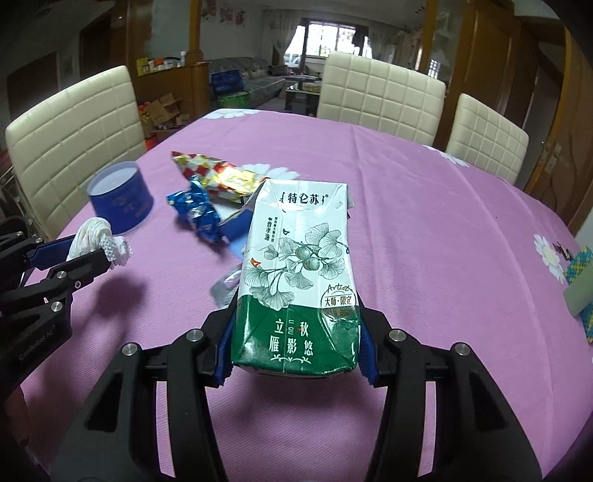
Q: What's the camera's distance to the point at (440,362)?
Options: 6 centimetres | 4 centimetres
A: 6 centimetres
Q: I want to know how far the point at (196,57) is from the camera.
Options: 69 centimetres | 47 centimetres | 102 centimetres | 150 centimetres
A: 150 centimetres
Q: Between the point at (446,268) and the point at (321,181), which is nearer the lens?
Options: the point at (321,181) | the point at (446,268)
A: the point at (446,268)
